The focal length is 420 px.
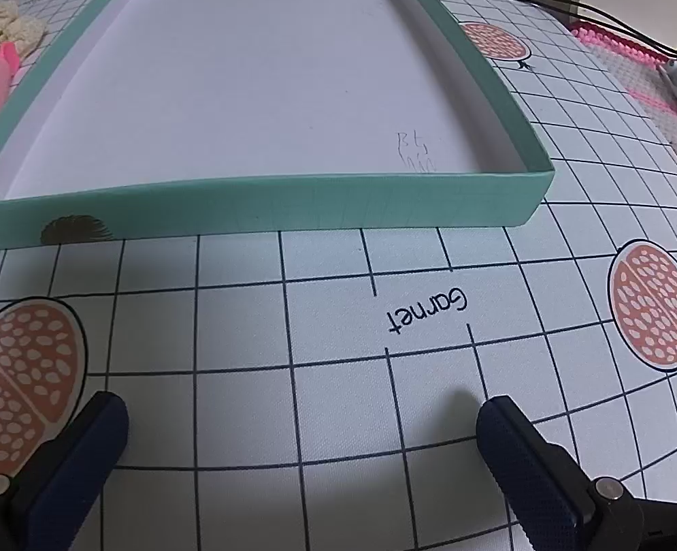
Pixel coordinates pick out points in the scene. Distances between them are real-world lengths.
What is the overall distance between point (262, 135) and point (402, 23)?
0.514 feet

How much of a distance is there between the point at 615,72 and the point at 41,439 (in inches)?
17.89

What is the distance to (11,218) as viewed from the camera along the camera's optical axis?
0.385 ft

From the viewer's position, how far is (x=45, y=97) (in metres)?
0.172

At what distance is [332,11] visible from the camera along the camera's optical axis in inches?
9.86

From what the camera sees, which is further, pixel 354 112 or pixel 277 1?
pixel 277 1

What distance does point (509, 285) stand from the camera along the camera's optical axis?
0.470 feet

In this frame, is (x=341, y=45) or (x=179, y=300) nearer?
(x=179, y=300)

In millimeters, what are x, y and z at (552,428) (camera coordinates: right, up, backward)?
(70, -48, -116)

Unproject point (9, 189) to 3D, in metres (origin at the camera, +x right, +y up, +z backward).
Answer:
(-0.152, 0.041, -0.148)

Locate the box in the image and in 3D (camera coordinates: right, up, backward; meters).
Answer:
(257, 80), at (-0.040, 0.101, -0.196)

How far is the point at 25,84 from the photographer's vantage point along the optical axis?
0.499ft

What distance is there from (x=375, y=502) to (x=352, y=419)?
0.98 inches

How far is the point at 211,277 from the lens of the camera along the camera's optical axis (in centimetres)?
13.6

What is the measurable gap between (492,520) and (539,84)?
0.814ft

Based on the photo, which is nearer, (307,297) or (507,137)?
(307,297)

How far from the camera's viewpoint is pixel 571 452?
0.112 m

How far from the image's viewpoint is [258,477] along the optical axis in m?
0.104
